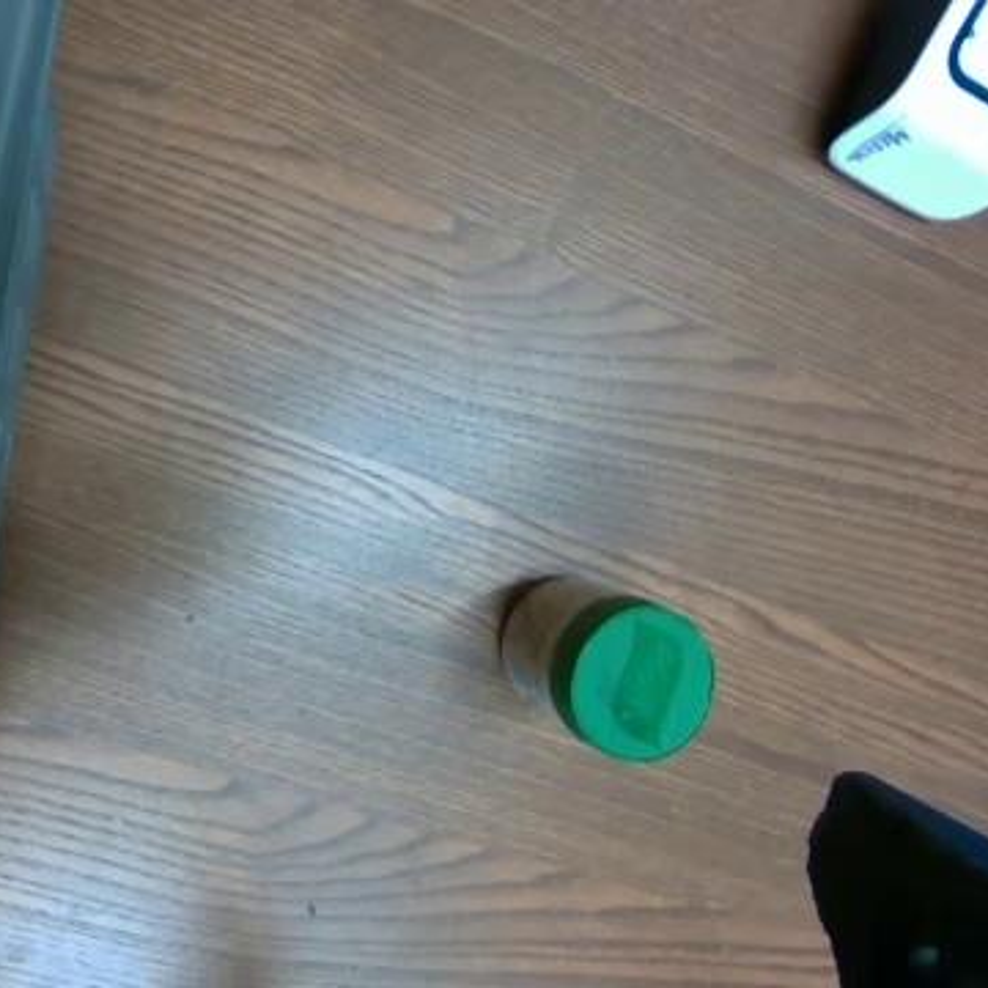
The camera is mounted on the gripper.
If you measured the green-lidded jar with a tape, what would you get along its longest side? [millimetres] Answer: 100 millimeters.
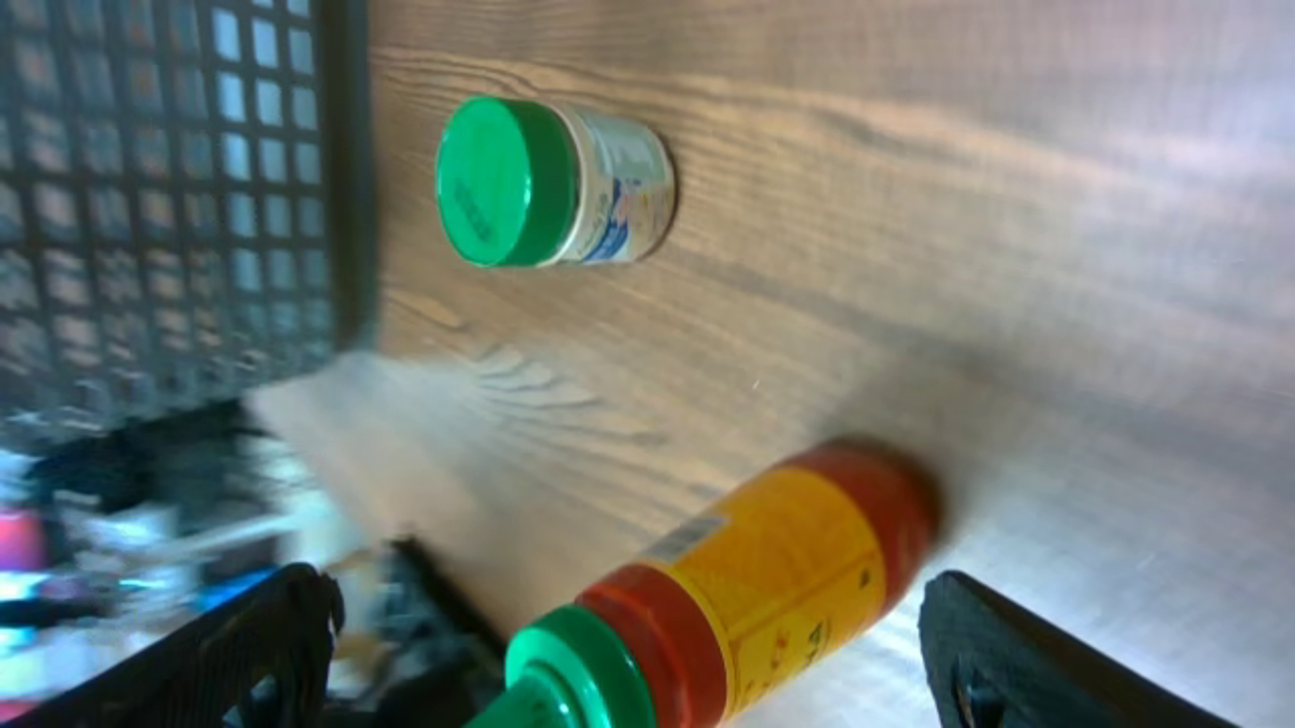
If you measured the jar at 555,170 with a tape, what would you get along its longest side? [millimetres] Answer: 100 millimeters.
